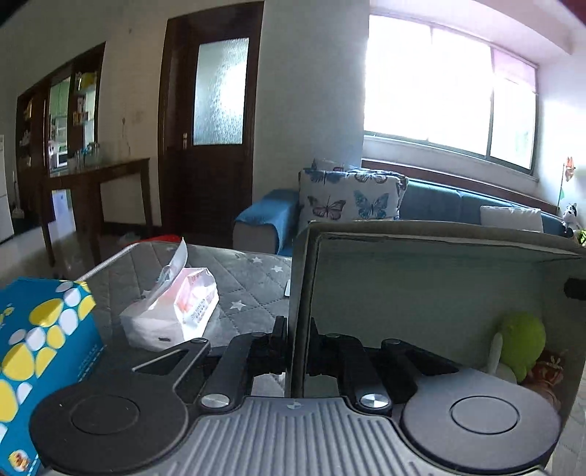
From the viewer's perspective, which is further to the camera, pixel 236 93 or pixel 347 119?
pixel 236 93

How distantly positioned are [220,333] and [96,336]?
0.152 m

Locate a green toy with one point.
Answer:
(522, 342)

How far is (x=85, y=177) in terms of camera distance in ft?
4.552

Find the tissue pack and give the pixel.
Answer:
[175,311]

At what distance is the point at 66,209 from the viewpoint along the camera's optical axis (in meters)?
2.849

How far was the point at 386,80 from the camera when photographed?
204.3 cm

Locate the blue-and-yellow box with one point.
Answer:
[40, 344]

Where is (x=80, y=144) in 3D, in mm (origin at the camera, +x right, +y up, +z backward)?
(-2410, 1253, -2144)

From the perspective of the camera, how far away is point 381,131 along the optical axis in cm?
228.0

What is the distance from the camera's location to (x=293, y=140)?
1.794 meters

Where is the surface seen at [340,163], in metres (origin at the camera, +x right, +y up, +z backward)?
(0.280, 0.583, -1.624)

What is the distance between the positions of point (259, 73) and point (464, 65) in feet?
6.522

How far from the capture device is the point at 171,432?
47mm

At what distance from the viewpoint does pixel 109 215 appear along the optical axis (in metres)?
2.252

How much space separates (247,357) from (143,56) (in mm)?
2702

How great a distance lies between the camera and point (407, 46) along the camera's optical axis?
182.7 cm

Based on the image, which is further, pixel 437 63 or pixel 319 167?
pixel 437 63

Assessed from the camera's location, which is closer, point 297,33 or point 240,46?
point 297,33

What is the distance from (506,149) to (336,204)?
2.182 meters
